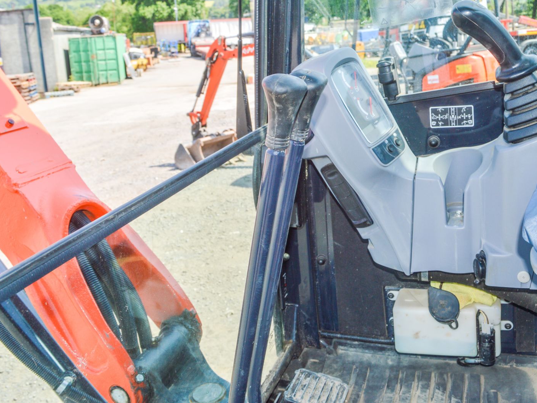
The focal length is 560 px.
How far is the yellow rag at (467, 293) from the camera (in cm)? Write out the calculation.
Edges: (430, 283), (497, 299)
Physical size ≈ 23.0 cm
Size in pixels = √((497 − 430)² + (299 − 283)²) = 69 px
Depth = focal length × physical size / size in pixels = 560 × 23.0 / 69 = 186.7 cm
